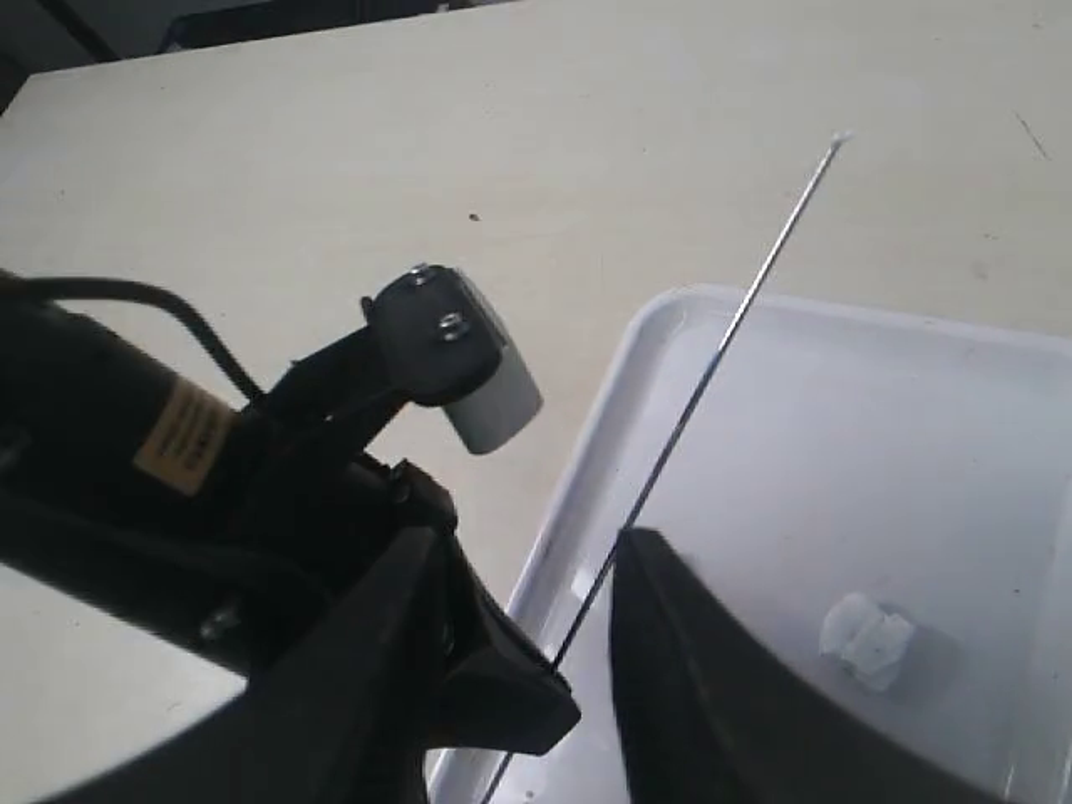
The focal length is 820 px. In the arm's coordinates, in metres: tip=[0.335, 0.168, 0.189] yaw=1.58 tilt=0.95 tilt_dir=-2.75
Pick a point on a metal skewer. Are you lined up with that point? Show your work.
Metal skewer: pixel (840, 141)
Going straight down, the gripper lands at: (801, 722)
Error right in the picture ~ 0.052 m
Error up in the picture ~ 0.254 m
Picture right, in the arm's axes = (cos(yaw), sin(yaw)) = (cos(1.58), sin(1.58)) = (-0.009, 1.000)
Picture up, in the arm's axes = (-sin(yaw), cos(yaw)) = (-1.000, -0.009)
Move = error right * picture right + error up * picture up = 0.052 * (-0.009, 1.000) + 0.254 * (-1.000, -0.009) = (-0.254, 0.050) m
New position = tip + move = (0.335, 0.168) + (-0.254, 0.050) = (0.081, 0.218) m
Length of the move = sqrt((-0.254)**2 + 0.050**2) = 0.259 m
Lined up (within 0.02 m)? 0.259 >= 0.02, so no
